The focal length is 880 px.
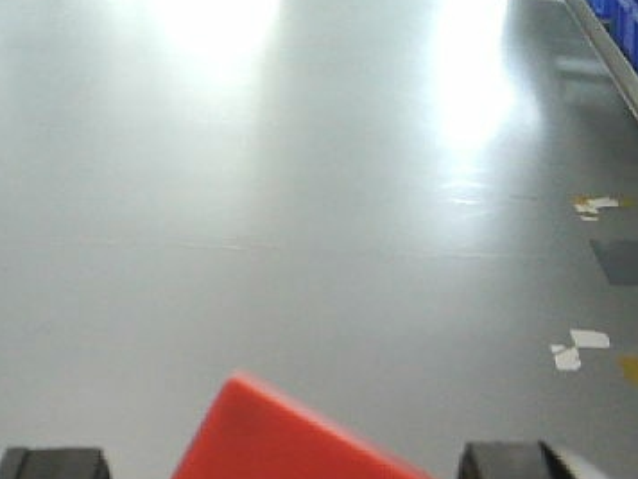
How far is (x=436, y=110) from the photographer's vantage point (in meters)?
2.540

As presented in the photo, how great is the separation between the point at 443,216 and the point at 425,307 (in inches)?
13.93

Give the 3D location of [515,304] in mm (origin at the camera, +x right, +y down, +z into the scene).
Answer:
(391, 129, 1788)

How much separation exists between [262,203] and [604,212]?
79.0cm

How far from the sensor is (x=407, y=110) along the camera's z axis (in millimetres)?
2537

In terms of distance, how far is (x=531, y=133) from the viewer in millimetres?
2419

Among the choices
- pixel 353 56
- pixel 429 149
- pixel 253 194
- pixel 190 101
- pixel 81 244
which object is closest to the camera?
pixel 81 244

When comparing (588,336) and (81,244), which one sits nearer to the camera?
(588,336)

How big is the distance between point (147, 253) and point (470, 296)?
0.691m

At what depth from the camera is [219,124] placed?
2.444m

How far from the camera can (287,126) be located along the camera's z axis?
2441 millimetres

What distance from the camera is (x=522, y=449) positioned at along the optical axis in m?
0.113

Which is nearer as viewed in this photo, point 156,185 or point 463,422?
point 463,422

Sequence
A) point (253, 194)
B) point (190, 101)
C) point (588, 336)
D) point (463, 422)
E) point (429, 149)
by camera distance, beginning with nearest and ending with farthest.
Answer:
point (463, 422), point (588, 336), point (253, 194), point (429, 149), point (190, 101)

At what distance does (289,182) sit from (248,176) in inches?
4.19

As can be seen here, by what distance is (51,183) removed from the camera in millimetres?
2149

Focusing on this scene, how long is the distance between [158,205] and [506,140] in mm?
943

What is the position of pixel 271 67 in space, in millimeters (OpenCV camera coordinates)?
(-148, -538, 2782)

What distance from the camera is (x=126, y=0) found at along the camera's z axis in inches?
128.75

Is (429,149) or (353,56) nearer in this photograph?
(429,149)

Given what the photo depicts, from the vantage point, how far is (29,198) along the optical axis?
209.1 centimetres

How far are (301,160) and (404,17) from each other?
3.638 ft

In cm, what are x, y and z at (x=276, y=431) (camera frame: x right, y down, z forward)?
(-0.5, 2.2, 10.1)
